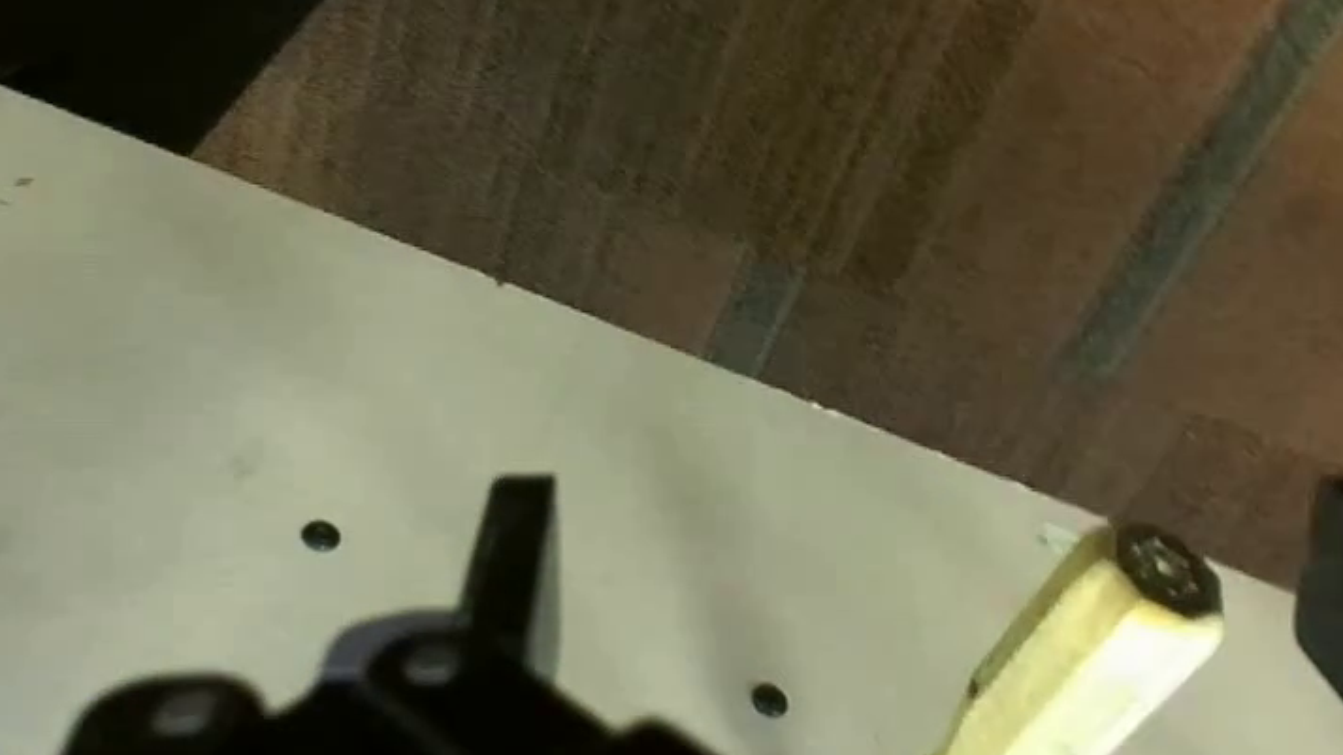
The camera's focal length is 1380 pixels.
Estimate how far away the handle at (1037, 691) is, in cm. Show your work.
Actual span ≈ 3.7 cm
Endpoints: (989, 653), (1113, 751)
Span in pixels = √((1113 - 989)² + (751 - 653)²) = 158 px
Depth = focal length · actual span / span in pixels = 1380 · 3.7 / 158 = 32.3 cm
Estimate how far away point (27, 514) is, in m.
0.443
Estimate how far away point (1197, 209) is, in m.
1.219
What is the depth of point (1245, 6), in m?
1.104
